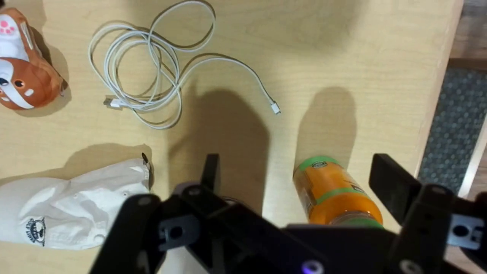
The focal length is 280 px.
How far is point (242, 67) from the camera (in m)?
0.431
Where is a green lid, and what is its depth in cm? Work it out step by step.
Position in the image: (313, 160)
Opposite edges: (299, 165), (334, 159)
Size in pixels = √((334 - 299)² + (165 - 159)²) = 36 px
Real size ≈ 5.9 cm
Depth = focal length × real size / size in pixels = 280 × 5.9 / 36 = 45.9 cm
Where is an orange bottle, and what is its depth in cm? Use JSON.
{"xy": [337, 203], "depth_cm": 33.9}
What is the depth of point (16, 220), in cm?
42.8
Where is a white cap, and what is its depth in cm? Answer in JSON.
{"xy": [58, 212], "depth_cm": 41.8}
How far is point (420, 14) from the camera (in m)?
0.413
